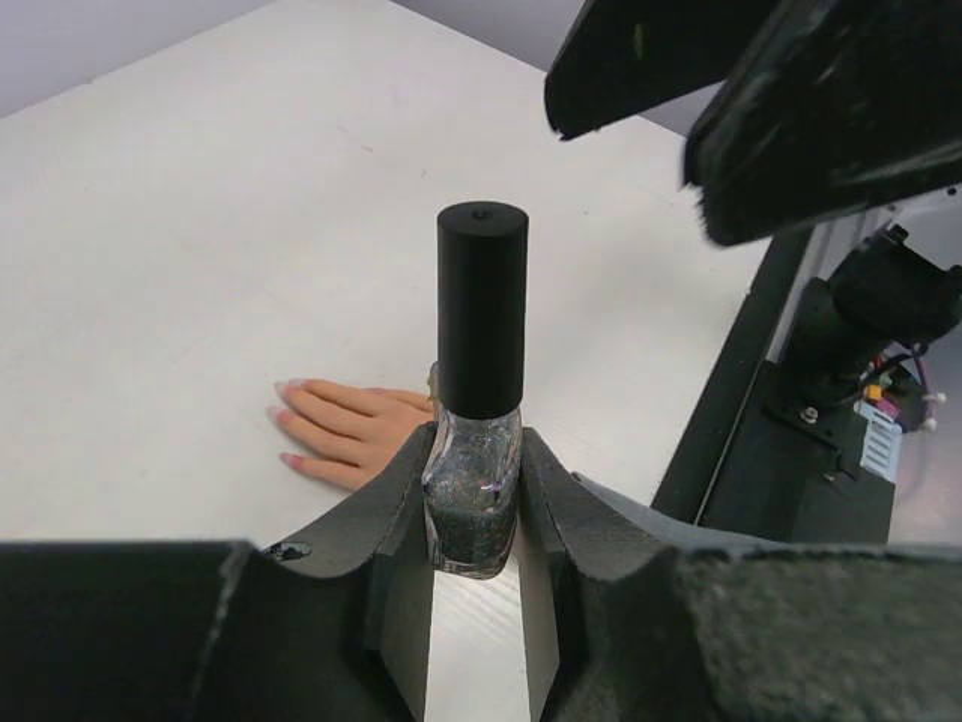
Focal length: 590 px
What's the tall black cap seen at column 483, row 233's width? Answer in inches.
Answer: Around 0.5 inches
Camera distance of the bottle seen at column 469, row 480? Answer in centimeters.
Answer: Around 10.2 centimeters
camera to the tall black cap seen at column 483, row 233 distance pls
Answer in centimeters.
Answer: Around 8.7 centimeters
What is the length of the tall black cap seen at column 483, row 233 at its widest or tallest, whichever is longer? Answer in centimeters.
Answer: Around 3.6 centimeters
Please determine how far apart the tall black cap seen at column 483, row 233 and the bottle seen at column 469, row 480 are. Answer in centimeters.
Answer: Around 4.2 centimeters
